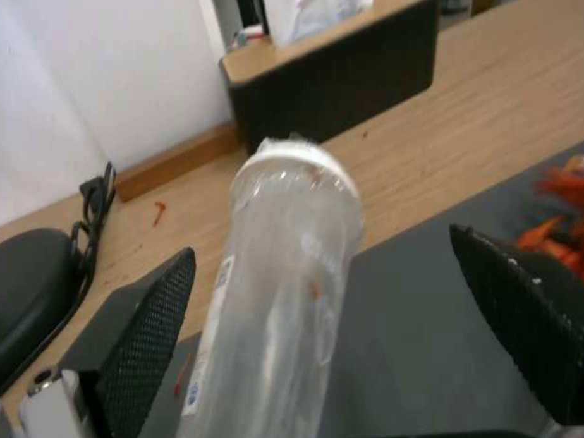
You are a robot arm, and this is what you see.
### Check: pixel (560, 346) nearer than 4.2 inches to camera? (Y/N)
Y

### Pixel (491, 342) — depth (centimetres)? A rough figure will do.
I'd say 19 centimetres.

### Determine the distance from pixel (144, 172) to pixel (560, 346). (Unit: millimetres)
Estimated: 395 millimetres.

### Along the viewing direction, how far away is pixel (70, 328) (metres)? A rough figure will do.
Somewhere near 0.29 metres.

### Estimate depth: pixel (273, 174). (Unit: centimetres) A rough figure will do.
About 20 centimetres.

